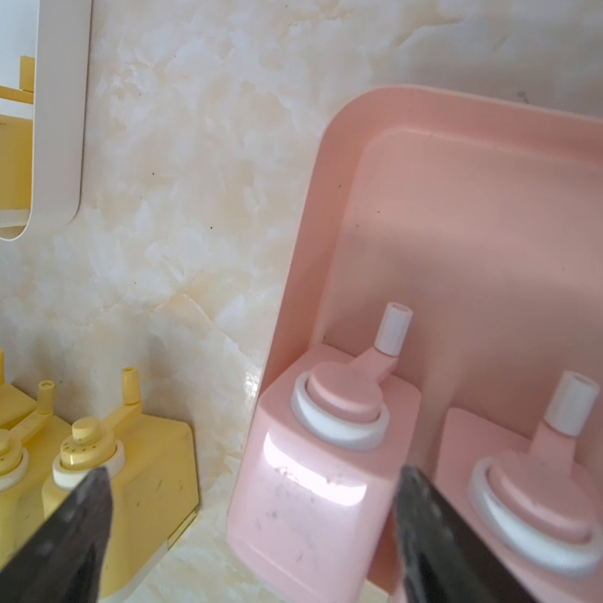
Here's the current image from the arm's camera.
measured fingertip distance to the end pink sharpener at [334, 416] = 2.1 in
